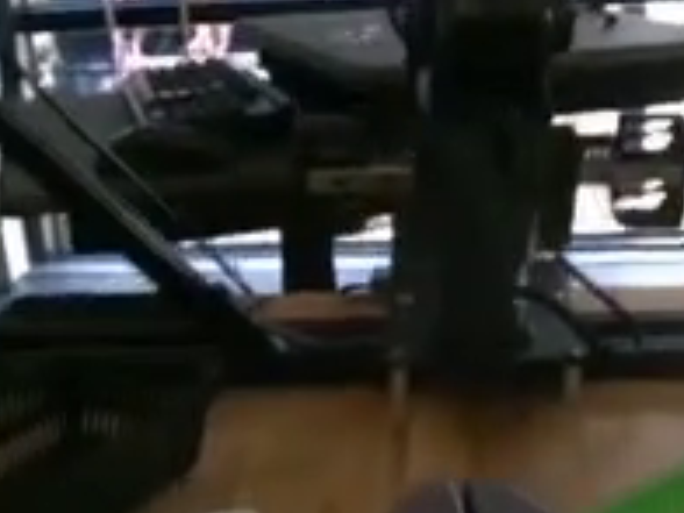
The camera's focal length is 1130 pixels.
(1) what depth is point column 657, row 399 at
Solution: 67.2 cm
(2) what depth is point column 179, row 172 at
Solution: 104.9 cm
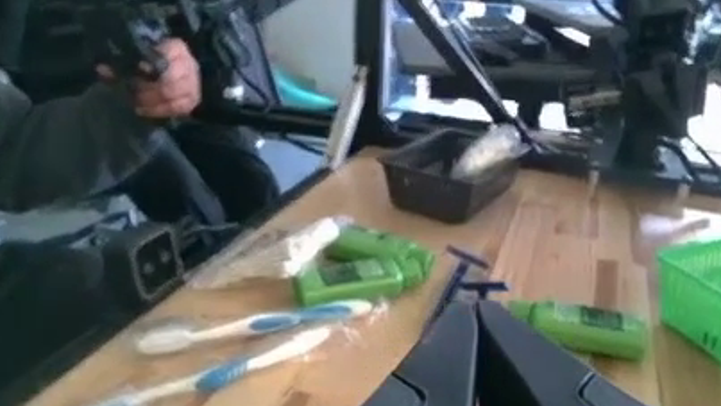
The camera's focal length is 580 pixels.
(3) what depth is point column 650, row 315 at
Solution: 43.4 cm
(4) what depth is point column 247, row 20 at
Solution: 89.5 cm
